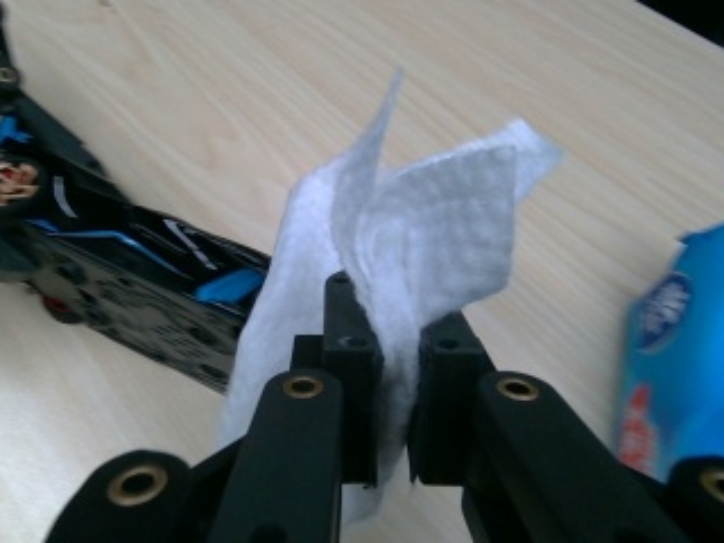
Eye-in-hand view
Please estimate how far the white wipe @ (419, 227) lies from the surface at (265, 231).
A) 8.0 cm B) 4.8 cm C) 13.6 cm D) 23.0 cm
C)
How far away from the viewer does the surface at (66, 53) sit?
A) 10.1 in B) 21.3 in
A)
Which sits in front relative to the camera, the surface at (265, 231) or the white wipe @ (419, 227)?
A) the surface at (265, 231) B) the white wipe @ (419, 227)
B)
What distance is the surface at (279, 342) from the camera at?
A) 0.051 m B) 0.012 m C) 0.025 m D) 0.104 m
D)
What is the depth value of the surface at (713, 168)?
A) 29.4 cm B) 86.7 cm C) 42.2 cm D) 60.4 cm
A)
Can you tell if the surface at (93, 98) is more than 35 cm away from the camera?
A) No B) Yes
A)
